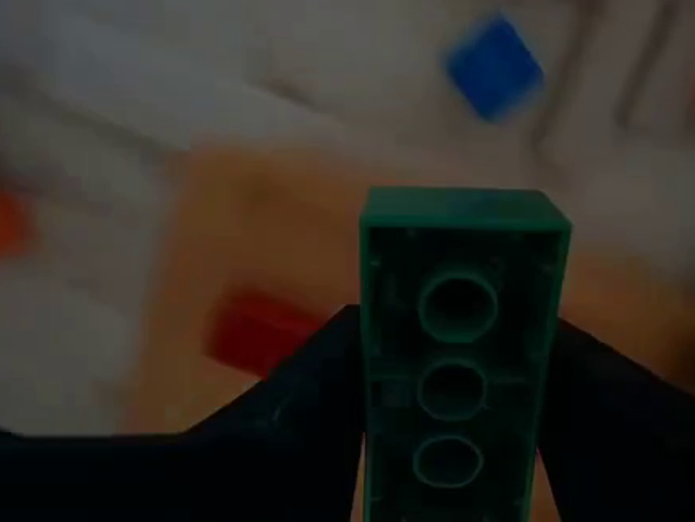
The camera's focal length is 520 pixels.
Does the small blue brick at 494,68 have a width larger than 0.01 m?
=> Yes
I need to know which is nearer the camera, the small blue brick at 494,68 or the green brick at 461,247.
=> green brick
